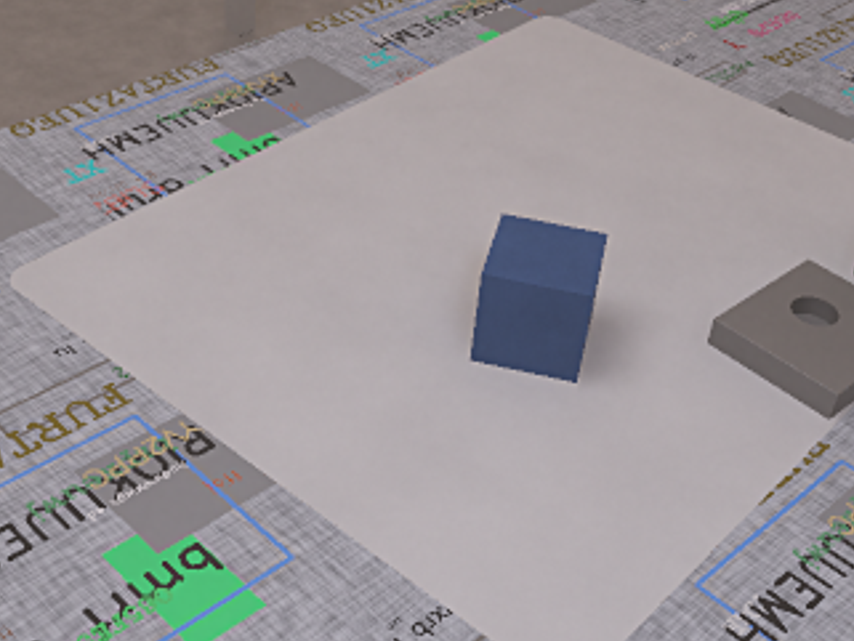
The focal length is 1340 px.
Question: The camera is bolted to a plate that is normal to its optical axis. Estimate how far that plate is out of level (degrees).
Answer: 52 degrees

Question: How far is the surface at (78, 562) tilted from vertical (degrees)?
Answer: 90 degrees

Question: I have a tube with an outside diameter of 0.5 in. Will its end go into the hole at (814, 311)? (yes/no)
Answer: yes

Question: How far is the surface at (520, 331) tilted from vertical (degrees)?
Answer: 0 degrees

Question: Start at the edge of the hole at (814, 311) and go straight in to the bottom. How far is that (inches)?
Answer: 0.5 in

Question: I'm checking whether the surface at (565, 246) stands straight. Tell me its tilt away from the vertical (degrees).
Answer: 90 degrees

